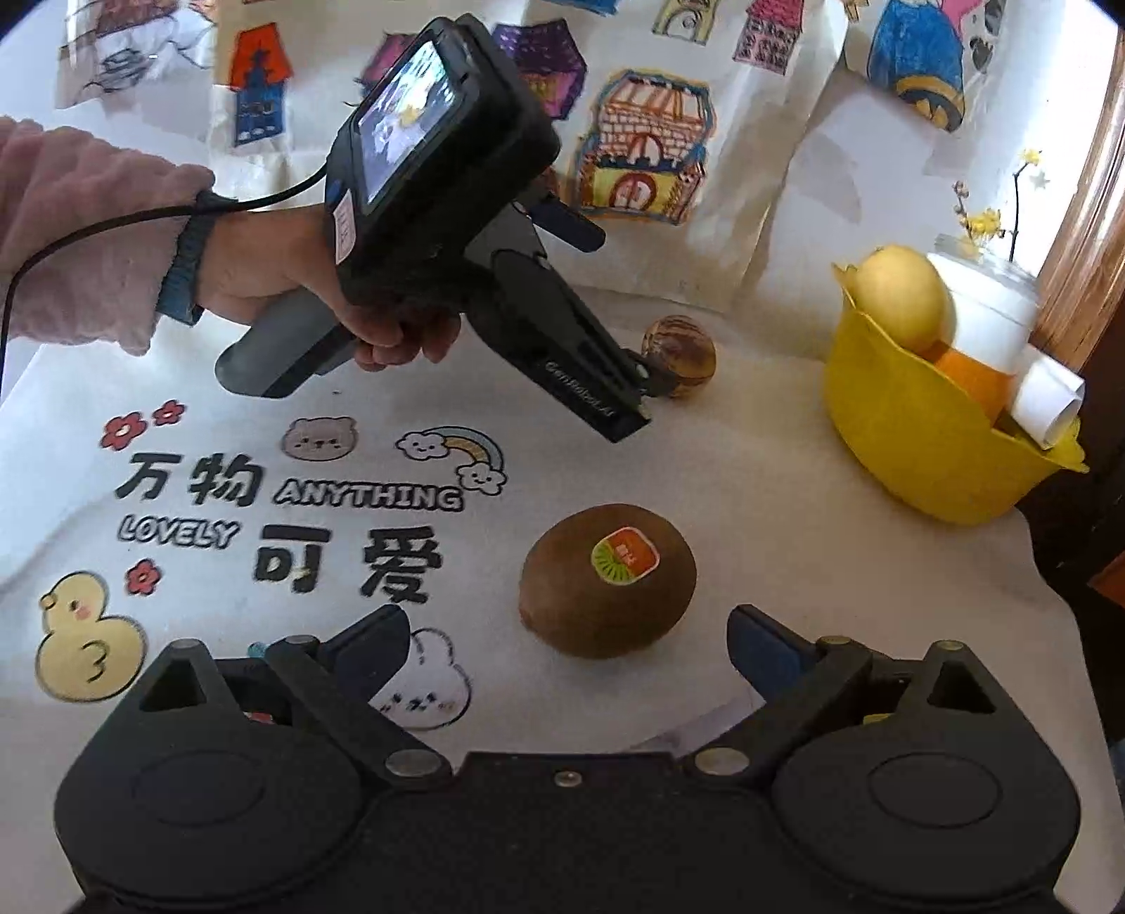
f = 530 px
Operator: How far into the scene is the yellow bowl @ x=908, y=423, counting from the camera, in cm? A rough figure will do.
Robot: Roughly 24 centimeters.
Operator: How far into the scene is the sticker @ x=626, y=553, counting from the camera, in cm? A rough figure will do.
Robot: Roughly 17 centimeters.
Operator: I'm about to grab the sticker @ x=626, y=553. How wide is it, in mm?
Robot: Roughly 21 millimeters.
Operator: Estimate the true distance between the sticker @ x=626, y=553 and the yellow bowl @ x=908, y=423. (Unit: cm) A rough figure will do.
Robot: Roughly 19 centimeters.
